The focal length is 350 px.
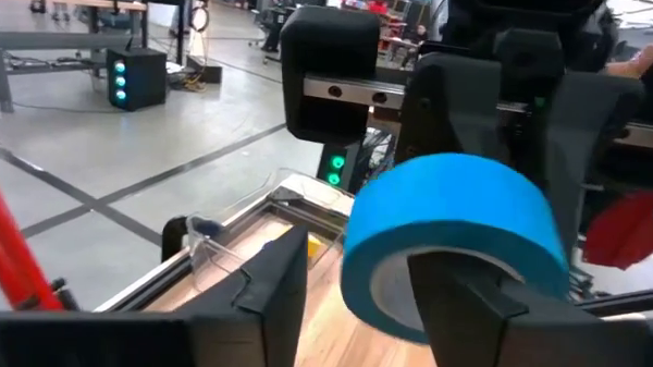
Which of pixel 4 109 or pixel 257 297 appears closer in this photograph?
pixel 257 297

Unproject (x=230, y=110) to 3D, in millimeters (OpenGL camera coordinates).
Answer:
(-1021, 773, -3748)

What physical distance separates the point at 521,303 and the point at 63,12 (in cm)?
442.8

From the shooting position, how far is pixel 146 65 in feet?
10.385

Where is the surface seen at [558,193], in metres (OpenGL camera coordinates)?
(0.073, -0.003, -0.110)

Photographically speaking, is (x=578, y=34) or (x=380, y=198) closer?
(x=380, y=198)

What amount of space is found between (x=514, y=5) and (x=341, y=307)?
454 mm

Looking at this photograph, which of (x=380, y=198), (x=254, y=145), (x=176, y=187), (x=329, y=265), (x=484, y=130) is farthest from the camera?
(x=254, y=145)

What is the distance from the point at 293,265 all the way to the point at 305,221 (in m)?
0.603

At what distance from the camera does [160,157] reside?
256.0cm

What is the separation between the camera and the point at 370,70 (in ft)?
0.522

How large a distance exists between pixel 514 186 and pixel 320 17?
0.101 meters

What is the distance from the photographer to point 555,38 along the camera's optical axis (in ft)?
0.459

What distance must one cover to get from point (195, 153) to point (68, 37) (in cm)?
144.6

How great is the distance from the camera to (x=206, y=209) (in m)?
2.111

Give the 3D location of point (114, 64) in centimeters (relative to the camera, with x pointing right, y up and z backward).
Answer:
(-181.2, 101.6, -300.8)

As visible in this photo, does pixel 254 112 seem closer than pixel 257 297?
No

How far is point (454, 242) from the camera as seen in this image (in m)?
0.079

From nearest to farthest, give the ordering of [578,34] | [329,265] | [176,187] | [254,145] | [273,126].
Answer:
[578,34] → [329,265] → [176,187] → [254,145] → [273,126]

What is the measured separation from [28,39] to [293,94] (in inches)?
138.52

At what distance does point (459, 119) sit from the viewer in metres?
0.126

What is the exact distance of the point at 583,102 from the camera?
4.80 inches

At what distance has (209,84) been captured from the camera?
4.413m
